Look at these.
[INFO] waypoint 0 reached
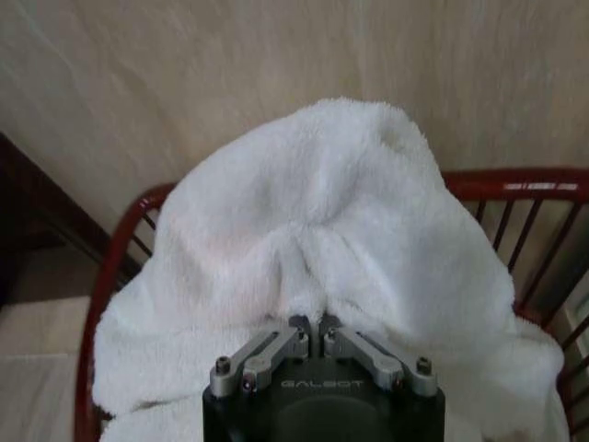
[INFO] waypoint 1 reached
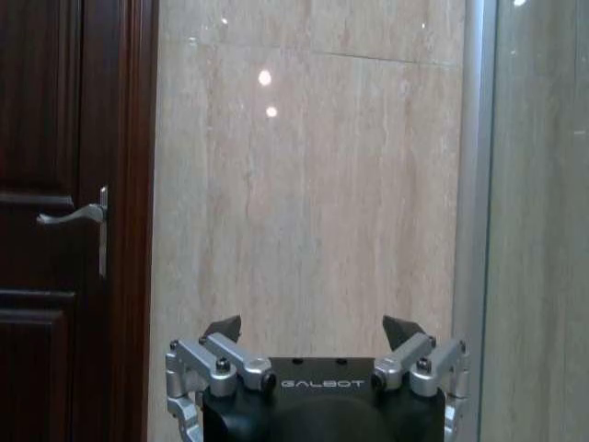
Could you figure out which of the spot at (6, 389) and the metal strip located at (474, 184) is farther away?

The spot at (6, 389)

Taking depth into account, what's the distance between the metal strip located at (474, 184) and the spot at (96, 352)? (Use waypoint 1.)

Around 28.7 inches

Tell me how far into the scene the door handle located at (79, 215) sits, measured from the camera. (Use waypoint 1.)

Around 20.8 inches

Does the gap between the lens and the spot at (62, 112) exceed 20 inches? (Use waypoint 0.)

No

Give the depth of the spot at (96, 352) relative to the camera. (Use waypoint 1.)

Around 22.8 inches

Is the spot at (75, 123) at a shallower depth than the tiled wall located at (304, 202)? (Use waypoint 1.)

No

